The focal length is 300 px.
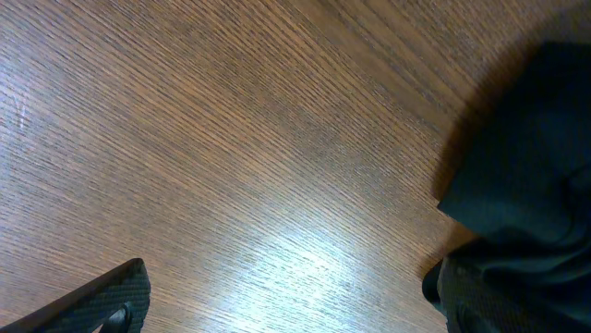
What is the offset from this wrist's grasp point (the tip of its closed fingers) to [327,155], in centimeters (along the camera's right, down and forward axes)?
(1.7, -4.0, 6.3)

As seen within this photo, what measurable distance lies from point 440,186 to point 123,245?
0.600ft

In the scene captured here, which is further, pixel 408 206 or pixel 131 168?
pixel 408 206

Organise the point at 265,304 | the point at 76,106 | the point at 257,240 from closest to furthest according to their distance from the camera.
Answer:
the point at 76,106, the point at 257,240, the point at 265,304

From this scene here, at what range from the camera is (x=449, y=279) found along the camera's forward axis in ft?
0.292

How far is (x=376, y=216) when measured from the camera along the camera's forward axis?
180 millimetres

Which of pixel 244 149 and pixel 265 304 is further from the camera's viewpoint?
pixel 265 304

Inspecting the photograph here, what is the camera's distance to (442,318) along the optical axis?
0.231m

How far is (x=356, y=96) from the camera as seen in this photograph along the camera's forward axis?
14.8 centimetres

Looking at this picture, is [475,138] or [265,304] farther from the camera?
[265,304]

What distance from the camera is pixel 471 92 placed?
157mm

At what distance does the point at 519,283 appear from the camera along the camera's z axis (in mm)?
192

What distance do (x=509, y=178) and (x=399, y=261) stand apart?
82mm

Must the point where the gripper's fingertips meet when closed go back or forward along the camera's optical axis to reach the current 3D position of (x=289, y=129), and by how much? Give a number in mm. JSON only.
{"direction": "forward", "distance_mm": 54}

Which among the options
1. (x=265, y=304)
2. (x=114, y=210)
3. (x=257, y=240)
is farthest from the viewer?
(x=265, y=304)

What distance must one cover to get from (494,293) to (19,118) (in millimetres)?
182

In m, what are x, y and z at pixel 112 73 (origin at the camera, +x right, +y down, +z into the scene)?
(-0.078, -0.040, 0.126)

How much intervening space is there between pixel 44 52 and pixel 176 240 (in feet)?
0.338

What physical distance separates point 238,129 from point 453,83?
0.112 meters

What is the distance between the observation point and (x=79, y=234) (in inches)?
6.02

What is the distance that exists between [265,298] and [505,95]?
183 millimetres

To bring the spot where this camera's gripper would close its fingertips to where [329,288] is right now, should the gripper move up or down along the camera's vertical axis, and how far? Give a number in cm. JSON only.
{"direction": "down", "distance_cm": 4.6}

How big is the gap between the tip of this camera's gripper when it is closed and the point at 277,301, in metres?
0.113

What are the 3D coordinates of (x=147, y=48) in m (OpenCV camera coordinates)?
(-0.062, -0.049, 0.124)

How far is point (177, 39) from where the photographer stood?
0.125 metres

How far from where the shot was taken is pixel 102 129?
13.4 cm

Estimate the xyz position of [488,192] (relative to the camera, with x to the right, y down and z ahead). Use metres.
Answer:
(0.106, 0.014, 0.164)
